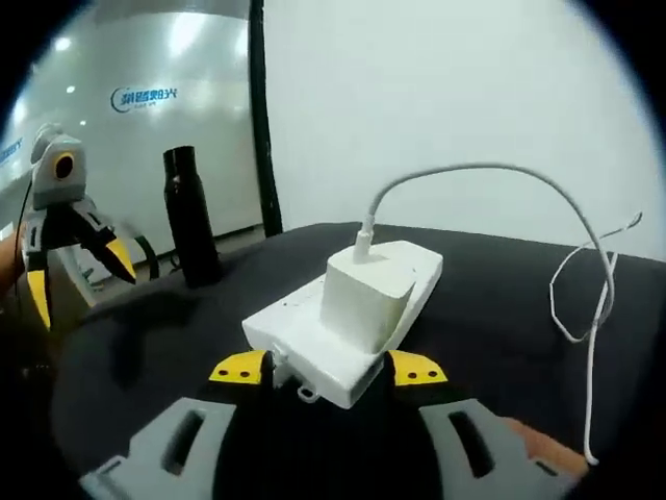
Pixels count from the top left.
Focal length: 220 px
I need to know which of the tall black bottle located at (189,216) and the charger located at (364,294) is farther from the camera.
That would be the tall black bottle.
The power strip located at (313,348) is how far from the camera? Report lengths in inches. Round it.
Depth: 5in.
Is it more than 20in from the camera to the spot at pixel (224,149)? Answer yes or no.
Yes.
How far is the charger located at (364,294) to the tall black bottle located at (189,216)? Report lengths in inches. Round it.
roughly 11in
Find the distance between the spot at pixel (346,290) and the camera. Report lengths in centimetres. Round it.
I'd say 11cm.
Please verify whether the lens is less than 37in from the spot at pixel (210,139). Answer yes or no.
Yes.
